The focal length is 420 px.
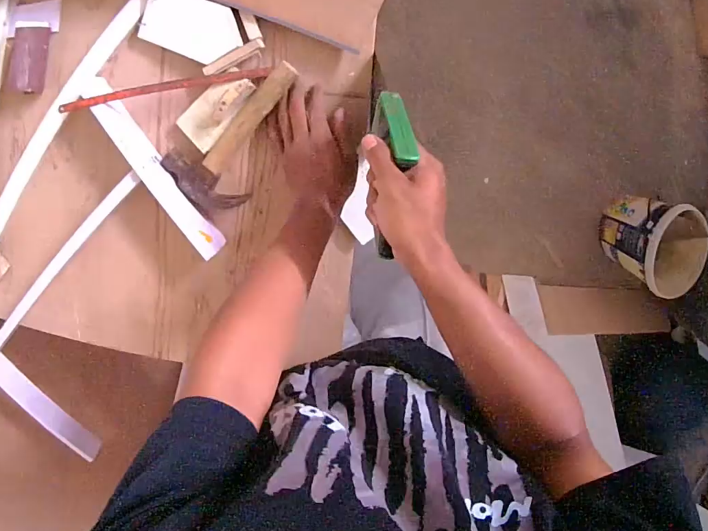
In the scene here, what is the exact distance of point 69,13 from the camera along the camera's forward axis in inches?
17.11

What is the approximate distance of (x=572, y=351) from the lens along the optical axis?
1.374 metres

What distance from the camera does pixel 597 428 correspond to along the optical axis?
3.994 ft

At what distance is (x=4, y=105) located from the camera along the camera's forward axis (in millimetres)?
465

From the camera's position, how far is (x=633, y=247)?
122.3 cm

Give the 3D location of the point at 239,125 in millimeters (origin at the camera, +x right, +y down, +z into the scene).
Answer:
(-146, -178, 504)

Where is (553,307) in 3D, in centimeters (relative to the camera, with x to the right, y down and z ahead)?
(72.0, 16.9, 140.4)

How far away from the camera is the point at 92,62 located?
462mm

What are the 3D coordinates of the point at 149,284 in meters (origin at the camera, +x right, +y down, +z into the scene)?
(-0.305, 0.035, 0.582)

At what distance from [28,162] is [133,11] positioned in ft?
0.952

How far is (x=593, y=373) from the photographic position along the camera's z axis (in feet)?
4.272

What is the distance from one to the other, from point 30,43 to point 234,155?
14.83 inches

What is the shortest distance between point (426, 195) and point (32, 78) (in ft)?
1.917

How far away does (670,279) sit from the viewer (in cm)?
113.1

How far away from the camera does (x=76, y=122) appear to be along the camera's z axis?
48.9cm

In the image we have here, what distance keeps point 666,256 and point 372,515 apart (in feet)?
4.438
